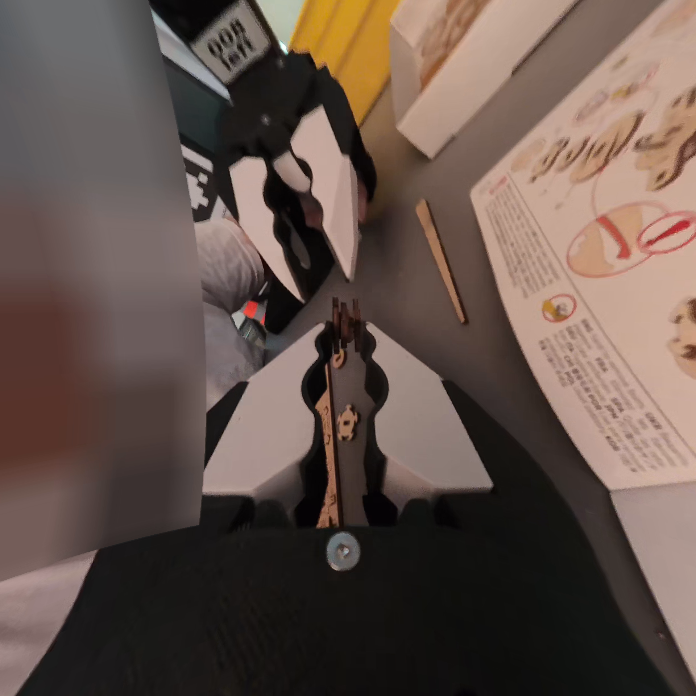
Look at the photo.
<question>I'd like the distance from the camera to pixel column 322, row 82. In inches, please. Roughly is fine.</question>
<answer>7 inches</answer>
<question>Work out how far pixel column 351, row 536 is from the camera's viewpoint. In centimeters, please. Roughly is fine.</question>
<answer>5 centimeters</answer>
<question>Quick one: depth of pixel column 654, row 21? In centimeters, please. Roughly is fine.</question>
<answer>10 centimeters</answer>
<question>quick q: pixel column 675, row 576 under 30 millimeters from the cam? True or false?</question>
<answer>False</answer>
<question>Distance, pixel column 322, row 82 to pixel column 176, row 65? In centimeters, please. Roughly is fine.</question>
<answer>133 centimeters</answer>
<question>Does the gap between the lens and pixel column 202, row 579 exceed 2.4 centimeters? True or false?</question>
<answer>True</answer>
